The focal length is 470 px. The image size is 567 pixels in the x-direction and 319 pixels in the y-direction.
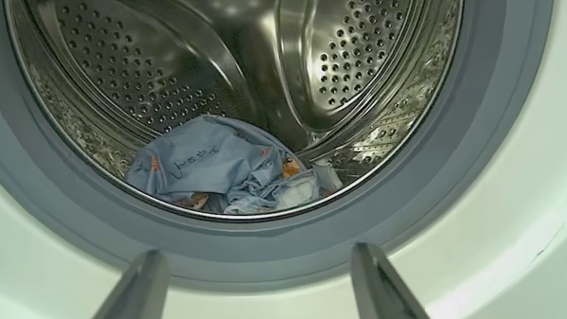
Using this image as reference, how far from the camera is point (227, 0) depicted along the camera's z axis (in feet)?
1.810

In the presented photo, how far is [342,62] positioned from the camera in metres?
0.607

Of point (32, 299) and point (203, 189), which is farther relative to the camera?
point (203, 189)

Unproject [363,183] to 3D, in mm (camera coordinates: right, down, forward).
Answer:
(60, 19, 348)

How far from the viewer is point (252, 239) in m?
0.333

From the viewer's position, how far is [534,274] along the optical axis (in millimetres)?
314

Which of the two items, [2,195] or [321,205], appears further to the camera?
[321,205]

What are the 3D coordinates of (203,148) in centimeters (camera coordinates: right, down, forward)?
(-7.7, -1.0, 44.6)

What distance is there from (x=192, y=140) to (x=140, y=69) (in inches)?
7.04

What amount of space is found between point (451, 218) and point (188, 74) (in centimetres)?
38.8

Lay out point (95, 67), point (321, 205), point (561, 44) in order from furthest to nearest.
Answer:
point (95, 67)
point (321, 205)
point (561, 44)

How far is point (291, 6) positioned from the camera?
56.5cm

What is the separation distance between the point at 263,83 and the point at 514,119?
0.374m

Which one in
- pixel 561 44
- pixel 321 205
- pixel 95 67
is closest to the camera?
pixel 561 44

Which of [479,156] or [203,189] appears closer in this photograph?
[479,156]

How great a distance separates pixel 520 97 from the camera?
0.878 feet

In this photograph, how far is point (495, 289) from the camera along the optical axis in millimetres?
320

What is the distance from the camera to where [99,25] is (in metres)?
0.548

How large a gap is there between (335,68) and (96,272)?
0.416 meters

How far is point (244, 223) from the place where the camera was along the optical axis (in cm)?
35.5

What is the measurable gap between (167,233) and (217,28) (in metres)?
0.321

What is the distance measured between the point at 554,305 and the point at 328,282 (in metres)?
0.168

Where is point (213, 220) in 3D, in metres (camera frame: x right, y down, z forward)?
(-0.055, 0.049, 0.365)
